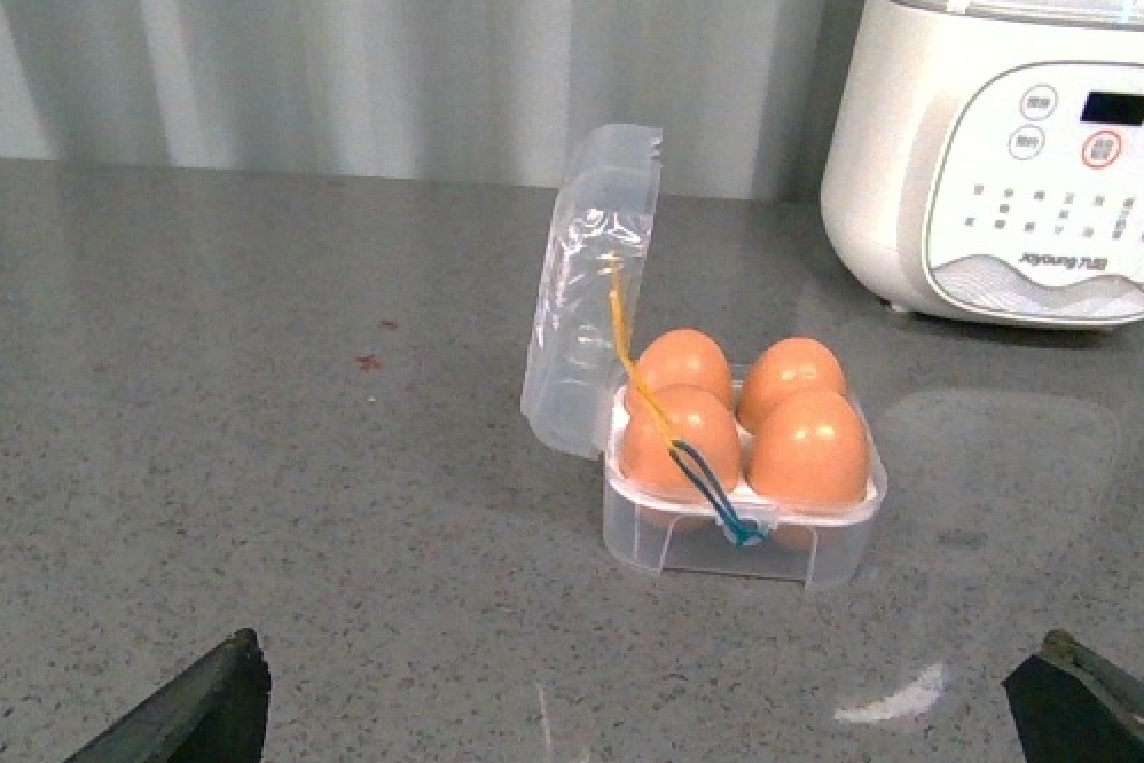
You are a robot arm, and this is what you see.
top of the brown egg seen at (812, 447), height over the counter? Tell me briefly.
Its top is 6.0 cm up.
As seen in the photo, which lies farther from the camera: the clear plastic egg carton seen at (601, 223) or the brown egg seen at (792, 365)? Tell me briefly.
The brown egg is the more distant one.
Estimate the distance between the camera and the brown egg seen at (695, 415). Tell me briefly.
It's about 31.4 cm away.
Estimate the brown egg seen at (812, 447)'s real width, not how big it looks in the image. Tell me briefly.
Roughly 3.9 cm.
